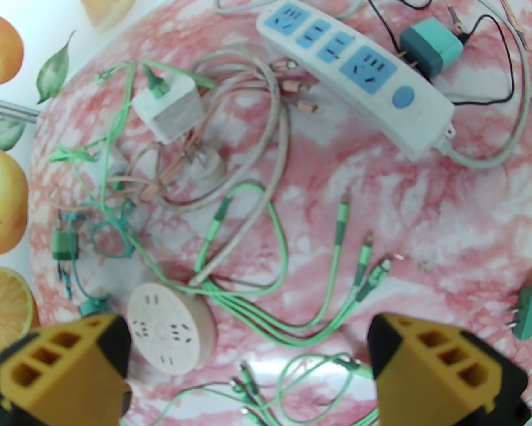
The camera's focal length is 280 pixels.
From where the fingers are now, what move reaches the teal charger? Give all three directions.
137 mm right; 120 mm up; 127 mm forward
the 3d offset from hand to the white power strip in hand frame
74 mm right; 89 mm up; 143 mm forward
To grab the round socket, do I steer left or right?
left
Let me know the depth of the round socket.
~234 mm
